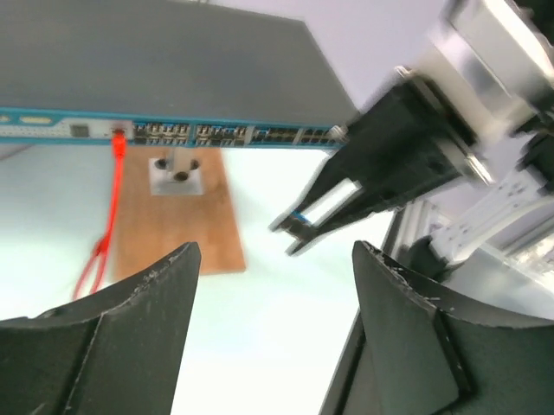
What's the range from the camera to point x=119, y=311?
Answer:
77 mm
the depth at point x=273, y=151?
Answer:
850 mm
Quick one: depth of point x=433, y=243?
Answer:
615 mm
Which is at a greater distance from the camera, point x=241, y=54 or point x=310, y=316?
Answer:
point x=310, y=316
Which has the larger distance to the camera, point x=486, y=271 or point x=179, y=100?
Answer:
point x=486, y=271
